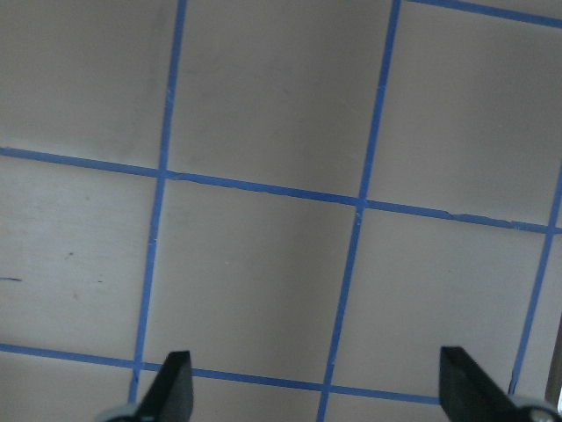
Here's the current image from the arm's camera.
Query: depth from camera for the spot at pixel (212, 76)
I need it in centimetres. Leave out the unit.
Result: 46.3
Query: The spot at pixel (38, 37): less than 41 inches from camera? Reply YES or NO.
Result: YES
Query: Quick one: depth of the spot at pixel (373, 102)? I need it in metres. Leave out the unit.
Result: 0.472
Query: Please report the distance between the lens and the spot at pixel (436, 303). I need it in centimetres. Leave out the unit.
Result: 50.5
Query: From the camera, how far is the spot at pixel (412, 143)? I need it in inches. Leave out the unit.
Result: 18.9
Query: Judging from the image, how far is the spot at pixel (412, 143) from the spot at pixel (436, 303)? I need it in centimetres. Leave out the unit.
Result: 19.9
